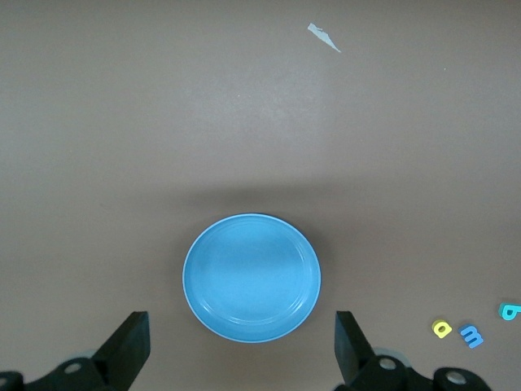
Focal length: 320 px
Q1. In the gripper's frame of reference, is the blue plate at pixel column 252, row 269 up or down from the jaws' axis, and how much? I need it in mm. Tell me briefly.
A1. It's 68 millimetres down in the gripper's frame.

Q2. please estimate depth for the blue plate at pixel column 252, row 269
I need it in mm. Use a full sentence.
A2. The blue plate has a depth from the camera of 467 millimetres.

